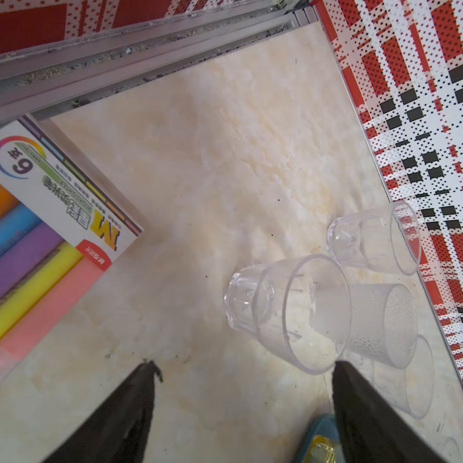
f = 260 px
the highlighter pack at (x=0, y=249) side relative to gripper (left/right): left
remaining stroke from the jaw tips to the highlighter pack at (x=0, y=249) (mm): 68
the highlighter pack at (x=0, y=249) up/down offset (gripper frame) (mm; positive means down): -10
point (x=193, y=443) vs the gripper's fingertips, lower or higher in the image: lower
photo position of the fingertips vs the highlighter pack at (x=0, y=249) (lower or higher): lower
